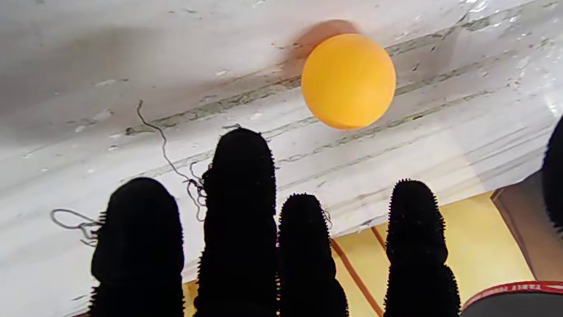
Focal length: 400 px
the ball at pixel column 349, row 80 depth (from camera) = 0.154 meters
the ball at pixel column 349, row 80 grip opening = 0.039 meters
